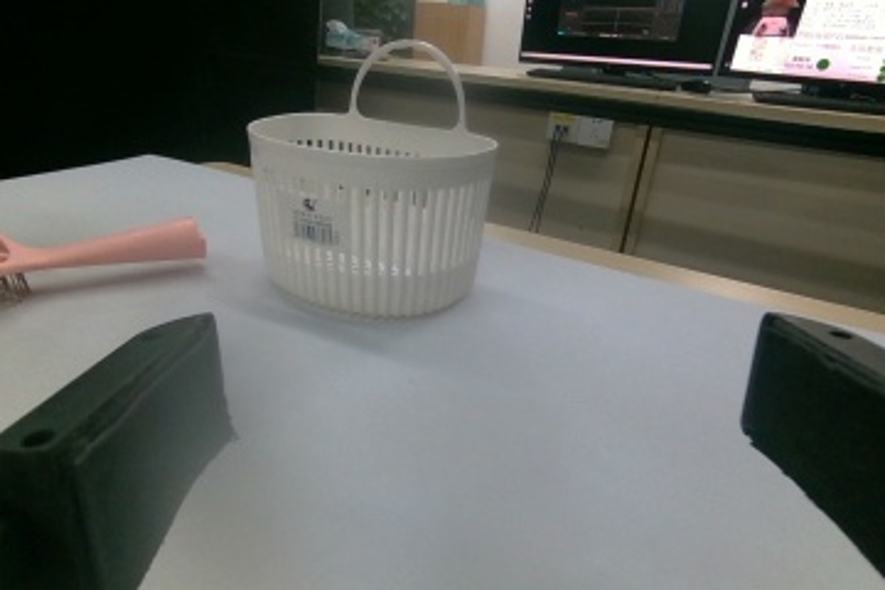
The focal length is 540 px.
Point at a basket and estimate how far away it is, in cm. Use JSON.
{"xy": [374, 215], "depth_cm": 29.4}
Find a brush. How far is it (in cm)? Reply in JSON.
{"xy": [47, 254], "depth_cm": 32.2}
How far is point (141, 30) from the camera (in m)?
1.10
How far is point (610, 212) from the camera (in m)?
1.48
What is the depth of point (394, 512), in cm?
19.9
